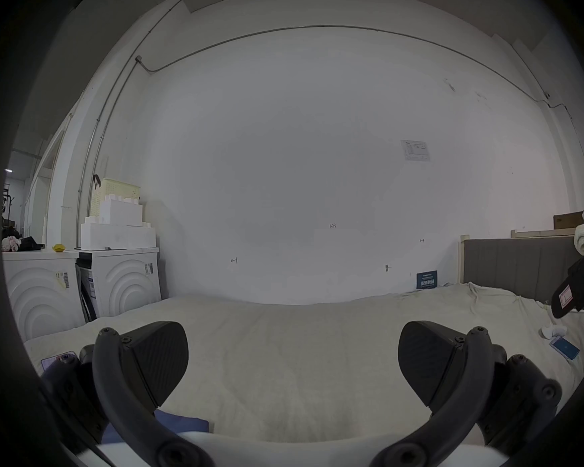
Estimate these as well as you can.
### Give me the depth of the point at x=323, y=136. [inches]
46.2

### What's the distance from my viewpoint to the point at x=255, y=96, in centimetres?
124.5

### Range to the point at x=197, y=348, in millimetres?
529

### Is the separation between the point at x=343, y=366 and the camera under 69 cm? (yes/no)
Yes.

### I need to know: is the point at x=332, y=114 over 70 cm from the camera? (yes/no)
Yes.

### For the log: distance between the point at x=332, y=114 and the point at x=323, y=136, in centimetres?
21.6

